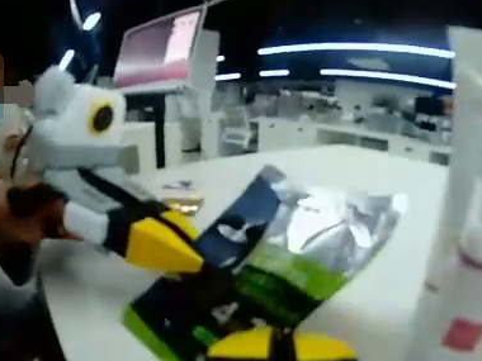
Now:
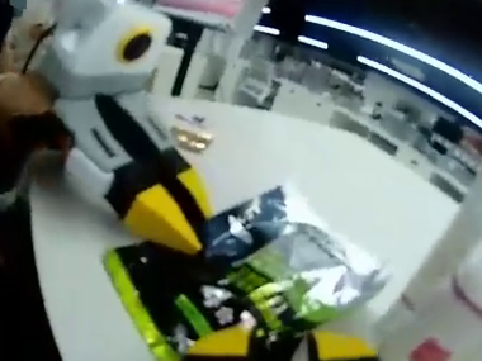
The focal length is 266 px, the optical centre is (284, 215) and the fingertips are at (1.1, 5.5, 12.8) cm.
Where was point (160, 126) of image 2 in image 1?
[141, 188]
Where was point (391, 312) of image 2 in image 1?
[420, 303]
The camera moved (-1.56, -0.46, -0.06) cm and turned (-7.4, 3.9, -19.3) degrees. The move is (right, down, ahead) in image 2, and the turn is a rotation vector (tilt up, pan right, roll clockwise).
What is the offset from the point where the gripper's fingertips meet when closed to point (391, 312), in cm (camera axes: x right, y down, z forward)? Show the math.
In image 1: (420, 303)
Lens distortion: large, but it has little effect on this depth
Without the rotation = (420, 303) rotated by (7.4, -3.9, 19.3) degrees = (365, 299)
Shift in x = 365 − 391 = -26 px
Pixels from centre = 365 − 284 = 81 px
Depth = (focal length × move right − pixels from centre × move ahead) / shift = (266 × (-1.56) − 81 × (-0.06)) / (-26) = (-414.96 − (-4.86)) / (-26) = -410.1 / (-26) = 15.8 cm
Right of the camera ≈ 7.1 cm
Down from the camera ≈ 6.4 cm
From the fingertips = (right, down, depth) − fingertips = (7.1, 6.4, 15.8) − (1.1, 5.5, 12.8) = (6.0, 0.9, 3.0) cm
Between the fingers? no
